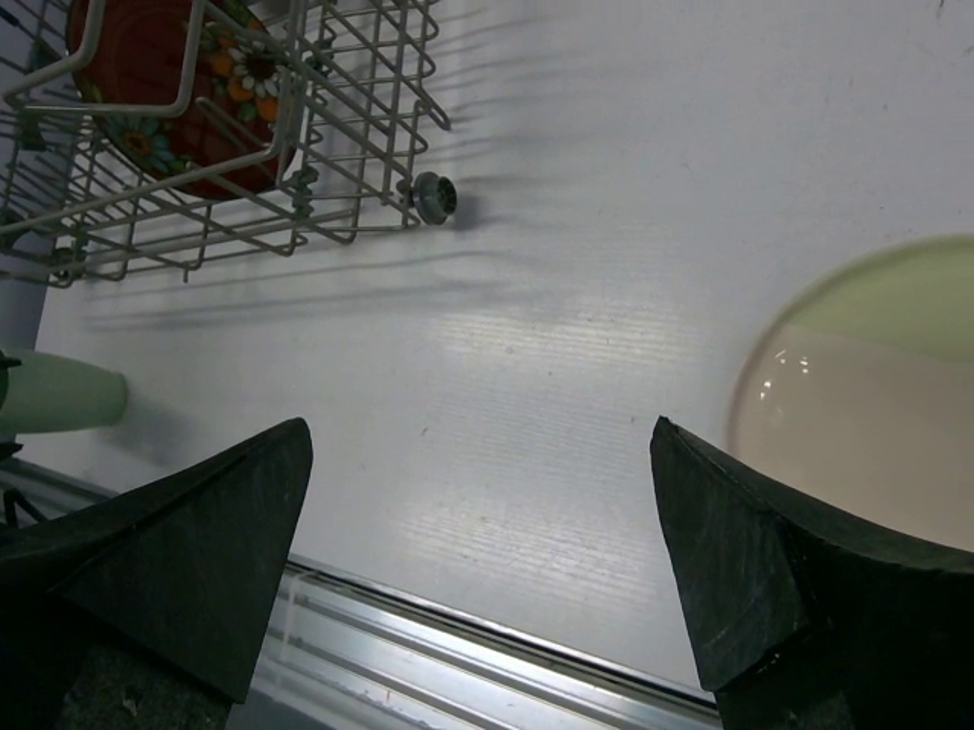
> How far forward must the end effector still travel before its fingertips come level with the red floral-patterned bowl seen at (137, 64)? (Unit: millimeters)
309 millimeters.
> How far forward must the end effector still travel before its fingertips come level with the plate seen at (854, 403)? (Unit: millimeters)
93 millimeters.
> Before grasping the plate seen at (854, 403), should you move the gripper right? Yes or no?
Yes.
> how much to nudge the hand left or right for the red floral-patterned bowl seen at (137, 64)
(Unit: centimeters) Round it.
23 centimeters to the left.
